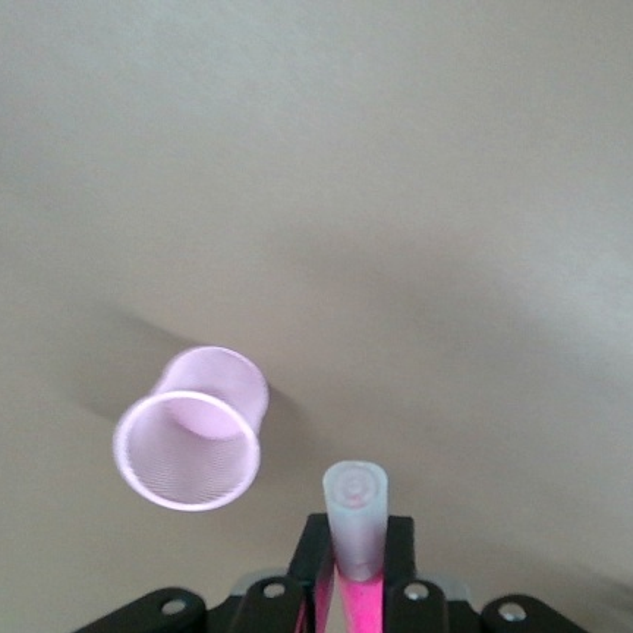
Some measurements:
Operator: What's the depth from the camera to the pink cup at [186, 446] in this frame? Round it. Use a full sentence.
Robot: In this image, the depth of the pink cup at [186, 446] is roughly 44 centimeters.
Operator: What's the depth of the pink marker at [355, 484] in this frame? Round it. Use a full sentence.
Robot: In this image, the depth of the pink marker at [355, 484] is roughly 14 centimeters.
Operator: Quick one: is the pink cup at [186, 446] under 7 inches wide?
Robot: Yep.
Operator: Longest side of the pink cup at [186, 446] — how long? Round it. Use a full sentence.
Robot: A ruler laid along the pink cup at [186, 446] would read about 12 centimeters.
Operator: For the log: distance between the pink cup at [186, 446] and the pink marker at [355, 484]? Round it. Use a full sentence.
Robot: Measured point to point, the pink cup at [186, 446] and the pink marker at [355, 484] are 35 centimeters apart.
